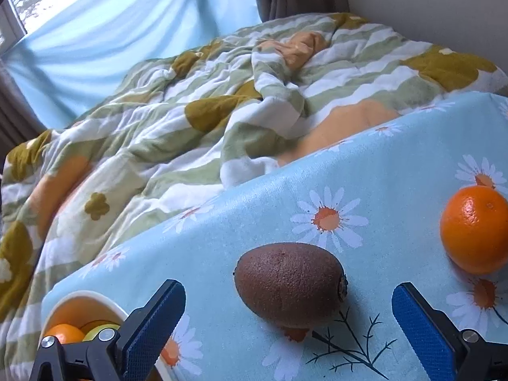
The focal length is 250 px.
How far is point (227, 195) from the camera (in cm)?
20.7
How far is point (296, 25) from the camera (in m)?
0.78
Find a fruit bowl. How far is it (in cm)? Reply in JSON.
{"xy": [89, 302], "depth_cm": 13.3}
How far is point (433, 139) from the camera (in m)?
0.20
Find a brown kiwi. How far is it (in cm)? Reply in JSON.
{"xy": [294, 284], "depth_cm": 12.1}
